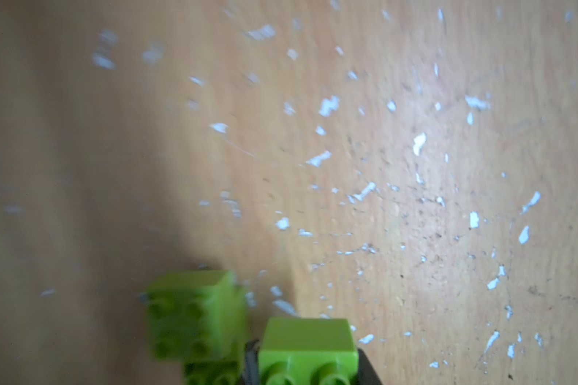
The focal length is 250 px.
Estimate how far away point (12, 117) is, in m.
0.12
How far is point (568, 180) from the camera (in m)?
0.13
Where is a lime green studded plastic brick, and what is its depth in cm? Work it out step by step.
Location: (308, 353)
Edge pixels: (260, 378), (355, 378)
Apparent size = 355 - 260 = 95 px
Physical size ~ 2.8 cm
Distance from the camera = focal length * physical size / apparent size = 250 * 2.8 / 95 = 7.4 cm
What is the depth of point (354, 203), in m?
0.13
